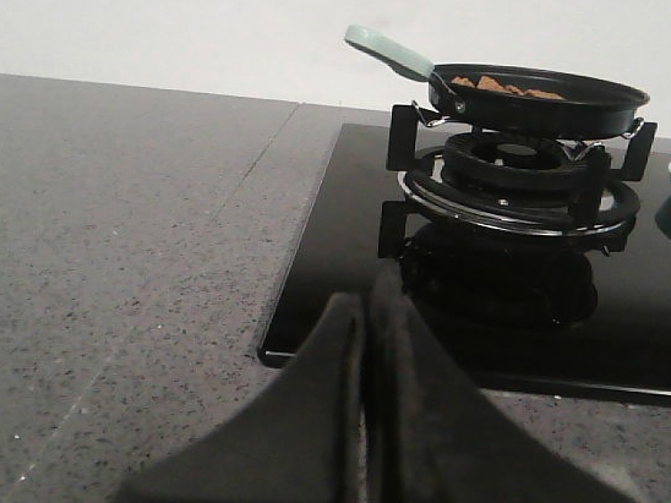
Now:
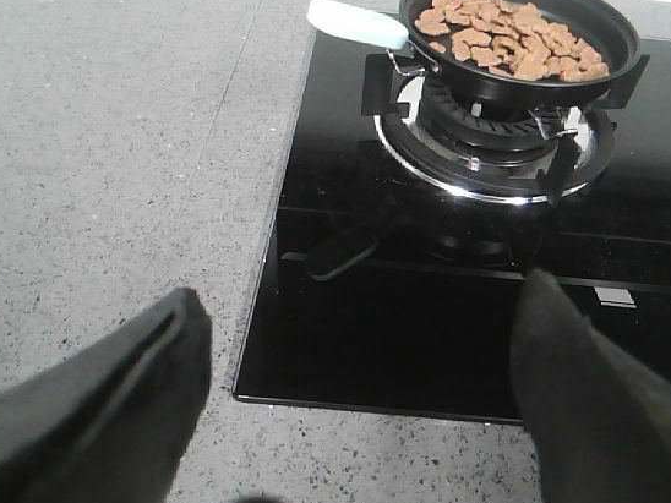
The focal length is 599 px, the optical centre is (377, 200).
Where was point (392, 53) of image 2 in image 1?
[417, 104]
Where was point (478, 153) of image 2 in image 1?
[505, 197]
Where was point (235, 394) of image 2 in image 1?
[261, 358]
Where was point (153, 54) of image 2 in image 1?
[185, 144]
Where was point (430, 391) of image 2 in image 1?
[486, 364]
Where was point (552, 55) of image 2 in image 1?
hidden
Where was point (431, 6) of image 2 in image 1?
hidden
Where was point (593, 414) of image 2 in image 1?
on the gripper
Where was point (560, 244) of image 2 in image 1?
[603, 266]
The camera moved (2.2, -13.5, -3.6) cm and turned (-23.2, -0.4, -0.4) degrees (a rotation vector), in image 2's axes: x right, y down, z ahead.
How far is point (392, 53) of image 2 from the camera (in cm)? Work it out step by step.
Same point in image 1: (417, 104)
Lens distortion: small
With the camera's turn undone = (417, 104) rotated by (23.2, 0.4, 0.4) degrees = (430, -179)
Shift in y = -179 - 53 = -232 px
Pixels from centre = -179 - 200 = -379 px
Depth = (focal length * move down - pixels from centre * move ahead) / shift = (599 * (-13.5) - (-379) * (-3.6)) / (-232) = (-8086.5 - 1364.4) / (-232) = -9450.9 / (-232) = 40.7 cm
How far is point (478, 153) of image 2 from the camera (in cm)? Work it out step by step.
Same point in image 1: (505, 197)
Lens distortion: small
With the camera's turn undone = (505, 197) rotated by (23.2, 0.4, 0.4) degrees = (522, -59)
Shift in y = -59 - 153 = -212 px
Pixels from centre = -59 - 200 = -259 px
Depth = (focal length * move down - pixels from centre * move ahead) / shift = (599 * (-13.5) - (-259) * (-3.6)) / (-212) = (-8086.5 - 932.4) / (-212) = -9018.9 / (-212) = 42.5 cm
